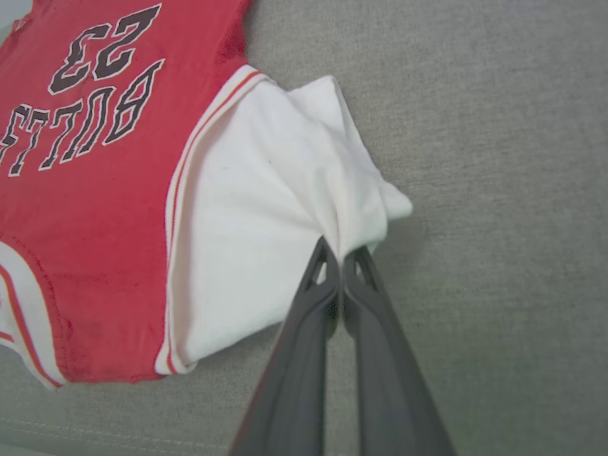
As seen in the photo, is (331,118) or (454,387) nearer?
(454,387)

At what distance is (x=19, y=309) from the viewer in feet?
0.63

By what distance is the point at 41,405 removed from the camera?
0.19 metres

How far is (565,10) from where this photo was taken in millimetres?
146

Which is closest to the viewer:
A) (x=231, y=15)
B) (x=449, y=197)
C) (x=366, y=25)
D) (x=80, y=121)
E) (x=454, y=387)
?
(x=454, y=387)

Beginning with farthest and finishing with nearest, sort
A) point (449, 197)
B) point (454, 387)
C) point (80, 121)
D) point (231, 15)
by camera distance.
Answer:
point (80, 121), point (231, 15), point (449, 197), point (454, 387)

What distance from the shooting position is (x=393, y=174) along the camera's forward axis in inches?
5.77

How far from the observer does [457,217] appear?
132 mm

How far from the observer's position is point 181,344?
0.499ft

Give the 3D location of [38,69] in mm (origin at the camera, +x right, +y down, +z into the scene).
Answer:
(-244, -146, 302)

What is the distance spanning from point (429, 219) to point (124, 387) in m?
0.18

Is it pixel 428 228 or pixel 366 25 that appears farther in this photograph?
pixel 366 25

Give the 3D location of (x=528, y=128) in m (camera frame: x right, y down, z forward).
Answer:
(0.102, -0.045, 0.133)

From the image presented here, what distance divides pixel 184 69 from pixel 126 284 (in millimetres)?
145

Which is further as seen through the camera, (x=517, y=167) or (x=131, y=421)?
(x=131, y=421)

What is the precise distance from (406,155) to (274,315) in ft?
0.31

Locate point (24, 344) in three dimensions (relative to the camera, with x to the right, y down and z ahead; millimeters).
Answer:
(-155, 65, 185)

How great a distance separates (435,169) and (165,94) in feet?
0.59

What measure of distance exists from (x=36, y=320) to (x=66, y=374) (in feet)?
0.12

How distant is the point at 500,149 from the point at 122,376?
21.3cm

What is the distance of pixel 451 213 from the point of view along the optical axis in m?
0.13

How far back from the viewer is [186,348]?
15.2 centimetres

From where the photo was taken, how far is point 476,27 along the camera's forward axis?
0.522 ft
